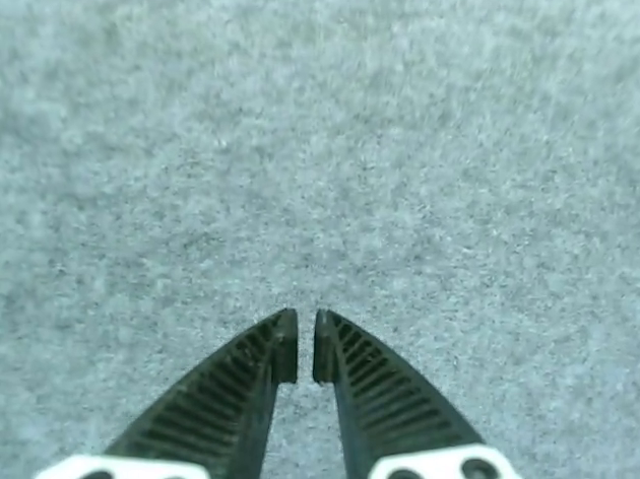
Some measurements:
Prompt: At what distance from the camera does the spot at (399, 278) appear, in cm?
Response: 16.8 cm

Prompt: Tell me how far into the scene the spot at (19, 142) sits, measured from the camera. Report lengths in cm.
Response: 15.4 cm

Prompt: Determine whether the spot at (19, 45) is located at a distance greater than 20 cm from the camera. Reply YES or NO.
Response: NO

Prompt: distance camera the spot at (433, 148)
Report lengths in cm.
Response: 17.2 cm

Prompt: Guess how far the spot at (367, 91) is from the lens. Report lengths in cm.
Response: 17.0 cm

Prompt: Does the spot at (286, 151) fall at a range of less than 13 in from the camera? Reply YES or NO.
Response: YES

